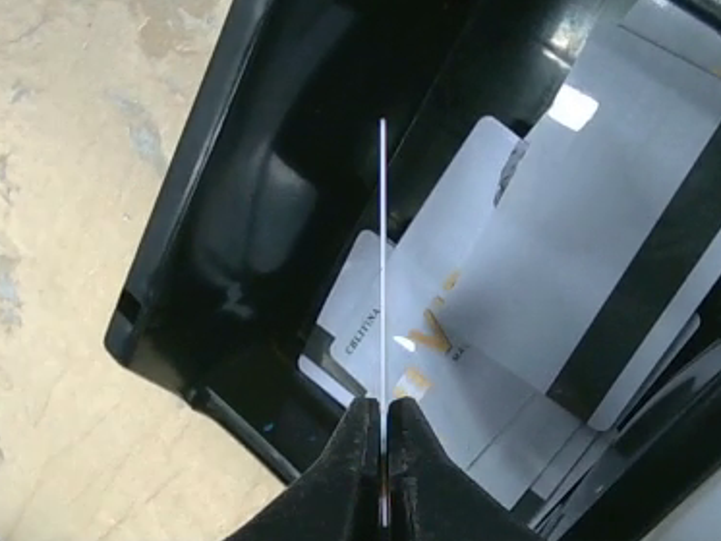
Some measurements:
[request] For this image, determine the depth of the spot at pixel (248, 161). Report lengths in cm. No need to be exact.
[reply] Estimated at 17 cm.
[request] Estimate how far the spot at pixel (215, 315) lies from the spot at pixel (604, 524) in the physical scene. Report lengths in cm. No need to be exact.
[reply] Estimated: 12 cm.
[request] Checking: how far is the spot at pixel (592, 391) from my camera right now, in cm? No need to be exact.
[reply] I'd say 19 cm.
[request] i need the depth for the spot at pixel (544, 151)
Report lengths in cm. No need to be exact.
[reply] I'd estimate 19 cm.
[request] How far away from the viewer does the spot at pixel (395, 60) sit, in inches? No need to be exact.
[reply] Looks like 7 in.
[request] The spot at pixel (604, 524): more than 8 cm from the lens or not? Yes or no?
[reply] Yes.
